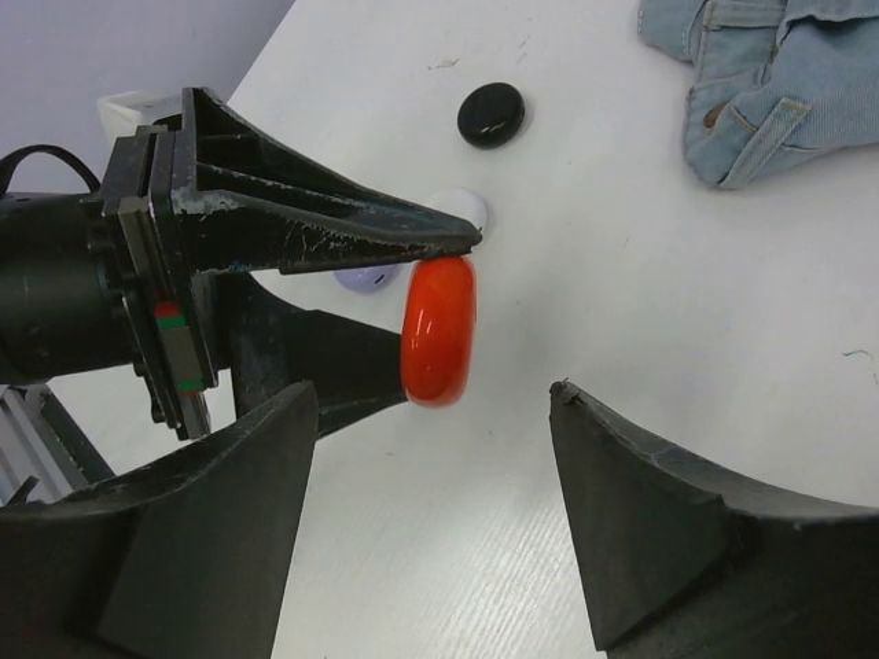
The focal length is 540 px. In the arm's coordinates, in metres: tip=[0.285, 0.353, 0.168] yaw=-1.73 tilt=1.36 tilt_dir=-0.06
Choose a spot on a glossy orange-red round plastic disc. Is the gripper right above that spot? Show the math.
Glossy orange-red round plastic disc: pixel (441, 305)
Going straight down, the gripper lands at: (432, 391)
Gap right in the image ~ 0.009 m
Gap up in the image ~ 0.020 m
Image right, in the arm's axes = (cos(yaw), sin(yaw)) = (cos(-1.73), sin(-1.73)) = (-0.159, -0.987)
Image up, in the arm's axes = (-sin(yaw), cos(yaw)) = (0.987, -0.159)
Move = gap right * image right + gap up * image up = 0.009 * (-0.159, -0.987) + 0.020 * (0.987, -0.159) = (0.018, -0.012) m
Target = tip + move = (0.285, 0.353) + (0.018, -0.012) = (0.303, 0.341) m
Length of the move = sqrt(0.018**2 + (-0.012)**2) = 0.022 m
Lined up (within 0.02 m)? 0.022 >= 0.02, so no
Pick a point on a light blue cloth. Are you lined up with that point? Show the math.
Light blue cloth: pixel (791, 67)
Going straight down, the gripper lands at: (432, 391)
Gap right in the image ~ 0.136 m
Gap up in the image ~ 0.163 m
Image right, in the arm's axes = (cos(yaw), sin(yaw)) = (cos(-1.73), sin(-1.73)) = (-0.159, -0.987)
Image up, in the arm's axes = (-sin(yaw), cos(yaw)) = (0.987, -0.159)
Move = gap right * image right + gap up * image up = 0.136 * (-0.159, -0.987) + 0.163 * (0.987, -0.159) = (0.139, -0.160) m
Target = tip + move = (0.285, 0.353) + (0.139, -0.160) = (0.424, 0.193) m
Length of the move = sqrt(0.139**2 + (-0.160)**2) = 0.212 m
Lined up (within 0.02 m)? 0.212 >= 0.02, so no
